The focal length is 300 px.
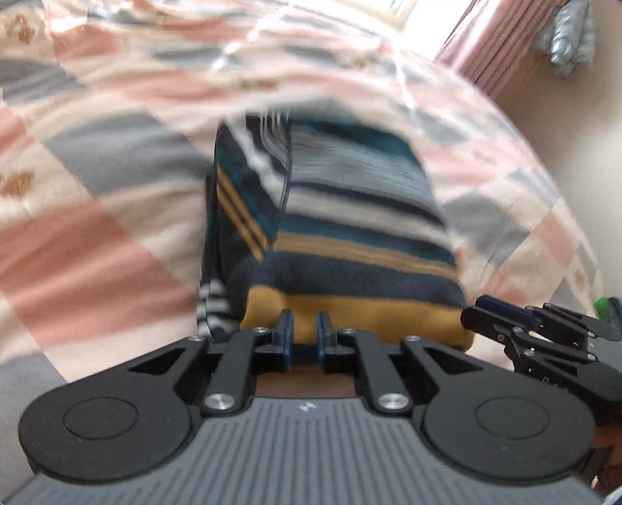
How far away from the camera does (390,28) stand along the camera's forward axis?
1.64 metres

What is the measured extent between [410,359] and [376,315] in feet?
0.34

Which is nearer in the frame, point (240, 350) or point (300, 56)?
point (240, 350)

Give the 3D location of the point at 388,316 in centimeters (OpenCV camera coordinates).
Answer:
(5.1, 4.2, 18.8)

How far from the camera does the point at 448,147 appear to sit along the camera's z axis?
51.9cm

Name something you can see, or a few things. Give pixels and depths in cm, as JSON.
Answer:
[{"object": "garment", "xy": [333, 215], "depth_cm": 22.5}, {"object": "quilt", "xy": [96, 231], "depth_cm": 19.1}]

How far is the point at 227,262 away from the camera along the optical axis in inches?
7.65

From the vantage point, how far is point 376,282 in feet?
0.66

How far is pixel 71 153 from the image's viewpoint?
0.20 metres

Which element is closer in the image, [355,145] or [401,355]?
[401,355]

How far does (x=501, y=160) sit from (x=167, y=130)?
2.207ft

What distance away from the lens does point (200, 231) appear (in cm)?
23.8

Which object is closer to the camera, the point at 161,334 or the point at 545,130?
the point at 161,334

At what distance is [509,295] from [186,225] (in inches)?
16.15

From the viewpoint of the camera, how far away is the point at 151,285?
0.646 ft

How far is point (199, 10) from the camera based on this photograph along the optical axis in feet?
1.59

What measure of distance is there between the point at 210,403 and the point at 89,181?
0.799 feet

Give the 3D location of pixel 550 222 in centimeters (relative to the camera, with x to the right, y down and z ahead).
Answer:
(49.0, -5.9, 45.4)
